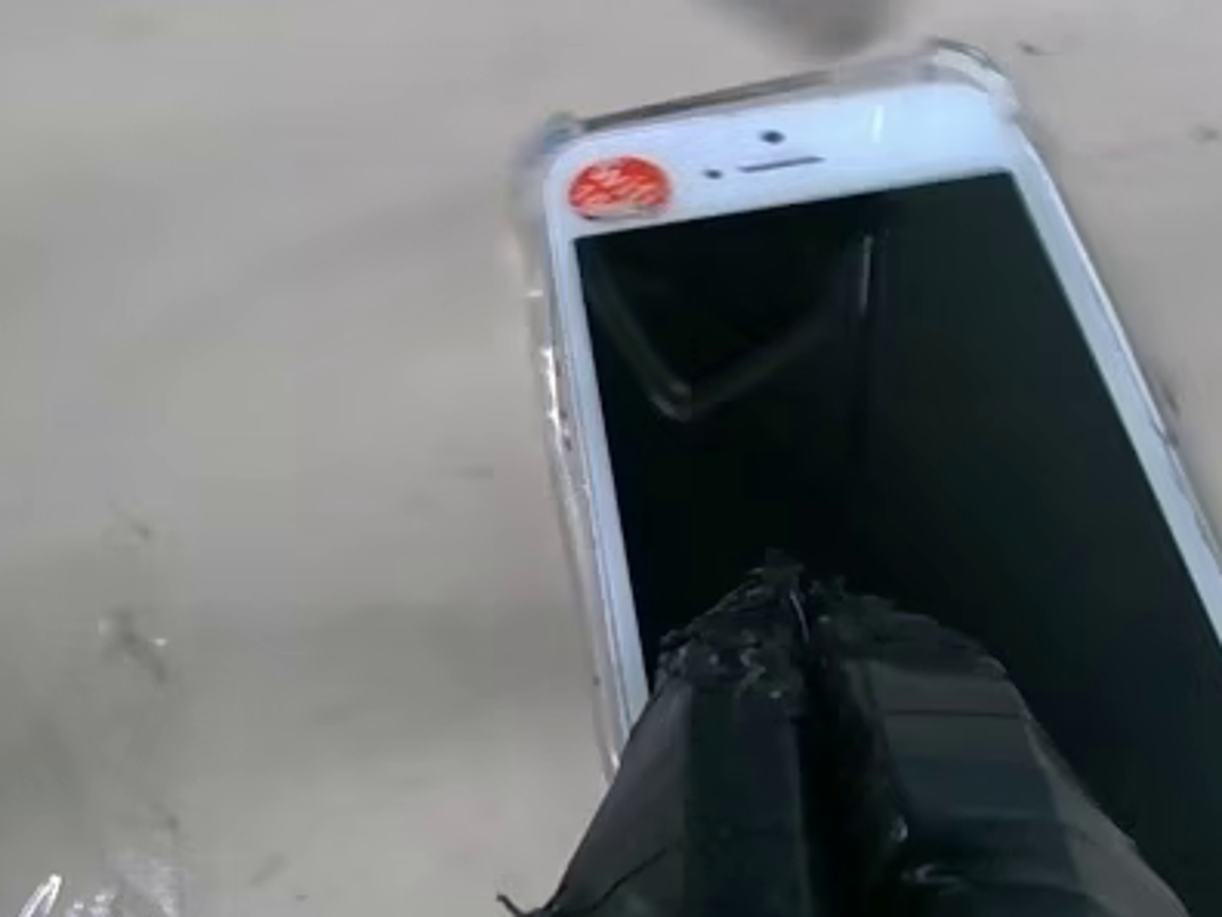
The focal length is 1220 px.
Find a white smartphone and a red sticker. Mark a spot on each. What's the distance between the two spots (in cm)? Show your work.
White smartphone: pixel (729, 248), depth ≈ 14.5 cm
Red sticker: pixel (618, 186), depth ≈ 15.0 cm
Offset in the image plane ≈ 1.6 cm
Depth offset = 15.0 − 14.5 = 0.5 cm
Straight-line distance = √(offset in the image plane² + depth offset²) = √(1.6² + 0.5²) = 1.7 cm
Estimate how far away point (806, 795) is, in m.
0.069
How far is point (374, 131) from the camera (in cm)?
15.7
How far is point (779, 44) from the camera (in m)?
0.160
